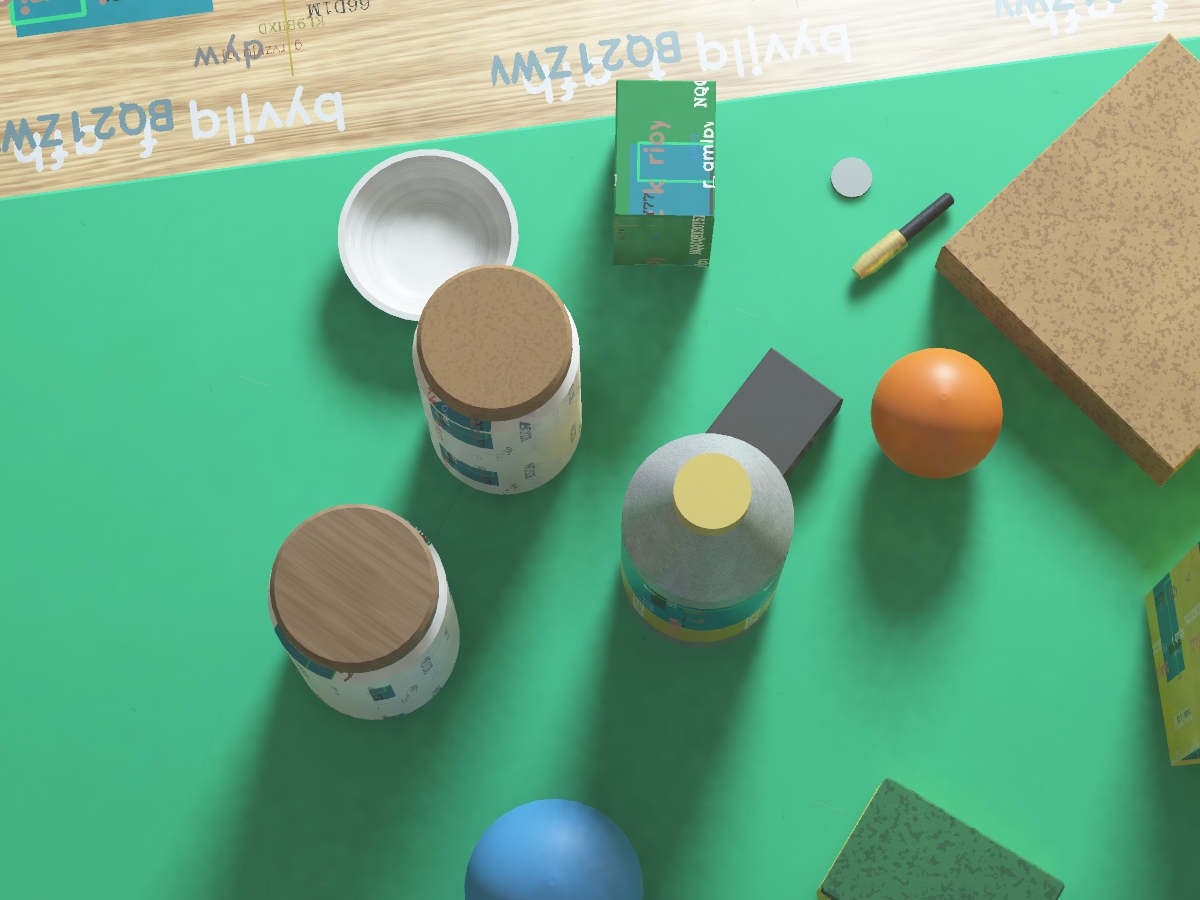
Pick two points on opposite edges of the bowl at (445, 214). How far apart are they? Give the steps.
True size ≈ 7.9 cm
Endpoints: (346, 273), (499, 182)
Size in the image = √((499 - 346)² + (273 - 182)²) = 178 px
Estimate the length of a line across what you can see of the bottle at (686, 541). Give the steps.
True size ≈ 6.7 cm
Endpoints: (621, 541), (790, 541)
Size in the image = 790 - 621 = 169 px
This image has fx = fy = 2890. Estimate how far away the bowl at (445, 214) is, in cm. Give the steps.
Distance = focal length × true size / size in the image = 2890 × 7.9 / 178 = 128.3 cm
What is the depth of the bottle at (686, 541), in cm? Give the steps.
Distance = focal length × true size / size in the image = 2890 × 6.7 / 169 = 114.6 cm
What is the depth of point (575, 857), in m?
1.16
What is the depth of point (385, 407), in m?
1.28
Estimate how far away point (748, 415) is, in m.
1.26
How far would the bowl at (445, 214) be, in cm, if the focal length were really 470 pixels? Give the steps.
Distance = focal length × true size / size in the image = 470 × 7.9 / 178 = 20.9 cm
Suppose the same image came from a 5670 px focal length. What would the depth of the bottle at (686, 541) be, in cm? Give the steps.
Distance = focal length × true size / size in the image = 5670 × 6.7 / 169 = 224.8 cm
